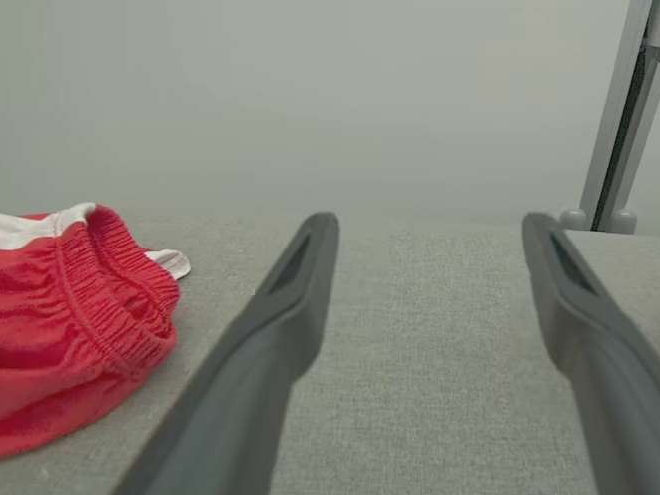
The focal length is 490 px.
(1) Estimate how far from the lens the spot at pixel (615, 76) is.
Solution: ~56.9cm
(2) Is the spot at pixel (160, 11) in front of the spot at pixel (25, 165), as seen from the camera? Answer yes or no.
Solution: Yes
(3) Report the point-to-point distance between the spot at pixel (323, 26) and the spot at pixel (25, 165).
Solution: ~46.5cm
